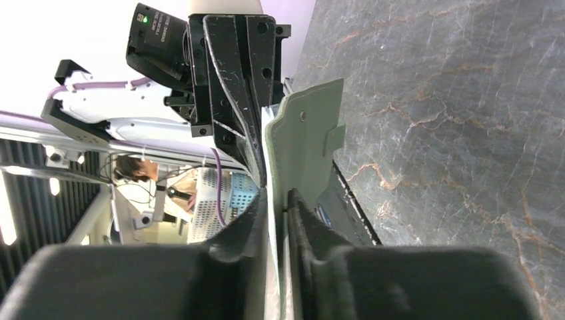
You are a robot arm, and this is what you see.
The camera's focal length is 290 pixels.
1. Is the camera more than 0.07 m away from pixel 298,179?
Yep
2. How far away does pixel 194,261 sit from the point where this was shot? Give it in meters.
0.036 m
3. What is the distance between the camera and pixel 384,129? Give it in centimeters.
30.6 cm
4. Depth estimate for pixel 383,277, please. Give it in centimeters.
3.2 cm
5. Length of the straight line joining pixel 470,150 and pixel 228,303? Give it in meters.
0.207 m
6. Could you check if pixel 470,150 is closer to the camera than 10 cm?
Nope
